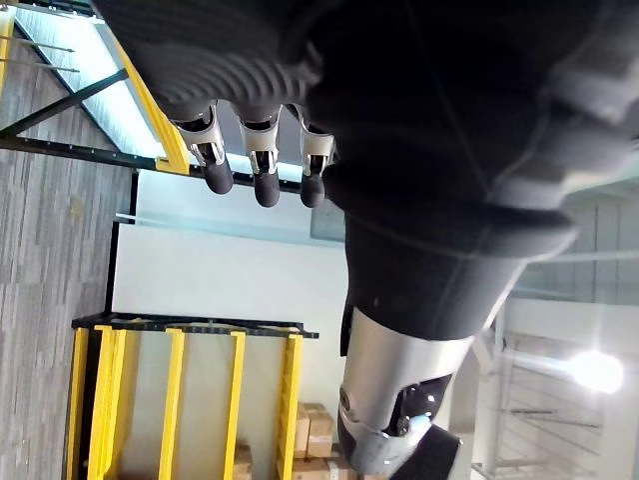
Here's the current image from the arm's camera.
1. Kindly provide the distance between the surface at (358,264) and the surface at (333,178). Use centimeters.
2 cm
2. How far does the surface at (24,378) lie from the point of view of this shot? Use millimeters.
1269 mm
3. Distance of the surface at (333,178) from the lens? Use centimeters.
6 cm
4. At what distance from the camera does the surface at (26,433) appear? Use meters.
1.30 m
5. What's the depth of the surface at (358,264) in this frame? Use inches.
3 in
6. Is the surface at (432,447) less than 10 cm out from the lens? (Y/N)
N
